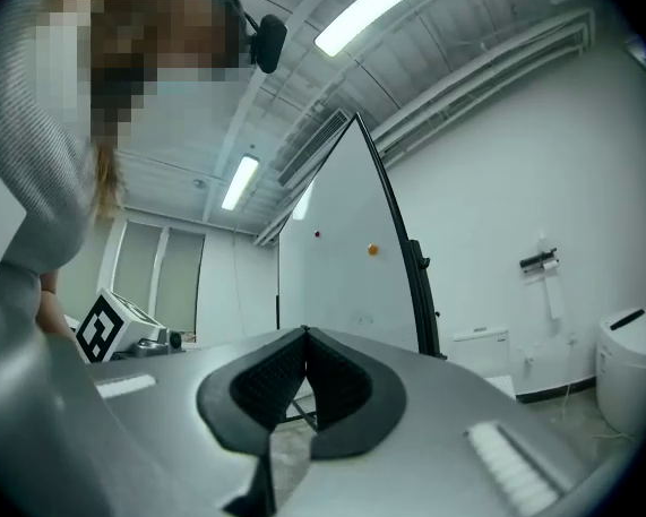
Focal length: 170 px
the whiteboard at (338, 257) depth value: 0.62 m
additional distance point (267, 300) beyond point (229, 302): 0.50 m
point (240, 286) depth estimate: 3.04 m
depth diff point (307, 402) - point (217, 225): -1.12 m
